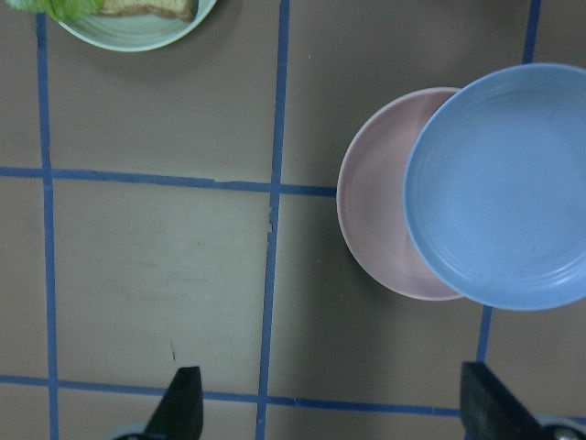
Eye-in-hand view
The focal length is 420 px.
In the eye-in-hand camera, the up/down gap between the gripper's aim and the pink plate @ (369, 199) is 49 millimeters up.
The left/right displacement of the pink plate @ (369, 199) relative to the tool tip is 62 millimeters right.
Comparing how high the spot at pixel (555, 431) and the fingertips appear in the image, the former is lower.
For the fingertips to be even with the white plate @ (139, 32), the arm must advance 281 millimeters.
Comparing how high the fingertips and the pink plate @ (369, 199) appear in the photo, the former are lower.
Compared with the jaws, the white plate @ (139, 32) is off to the left.
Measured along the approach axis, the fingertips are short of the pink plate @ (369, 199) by 287 millimeters.
